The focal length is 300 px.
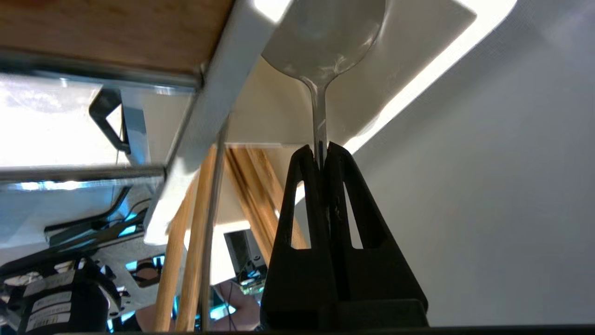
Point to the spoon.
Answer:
(320, 41)

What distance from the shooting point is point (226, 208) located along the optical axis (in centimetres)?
17.2

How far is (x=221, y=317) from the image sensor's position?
5.711ft

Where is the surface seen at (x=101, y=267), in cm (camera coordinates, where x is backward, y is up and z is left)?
(-39.6, -12.3, 25.2)

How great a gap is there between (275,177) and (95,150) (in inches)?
42.12

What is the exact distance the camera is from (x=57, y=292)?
1.199ft

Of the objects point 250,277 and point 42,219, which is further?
point 42,219

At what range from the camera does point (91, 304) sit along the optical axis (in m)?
0.375

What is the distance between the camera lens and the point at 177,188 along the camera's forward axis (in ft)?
0.382

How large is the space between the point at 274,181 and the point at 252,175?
0.013m

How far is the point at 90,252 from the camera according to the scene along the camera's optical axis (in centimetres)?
37.8

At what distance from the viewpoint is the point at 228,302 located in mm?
1748

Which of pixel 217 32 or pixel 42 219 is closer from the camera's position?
pixel 217 32

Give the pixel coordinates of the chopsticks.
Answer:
(195,261)

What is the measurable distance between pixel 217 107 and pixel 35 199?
56.00 inches

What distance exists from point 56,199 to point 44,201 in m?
0.037

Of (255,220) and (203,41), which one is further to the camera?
(255,220)

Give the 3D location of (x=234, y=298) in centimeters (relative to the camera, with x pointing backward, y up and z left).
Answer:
(-174.3, -72.1, 34.6)

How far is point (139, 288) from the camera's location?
44.0 centimetres
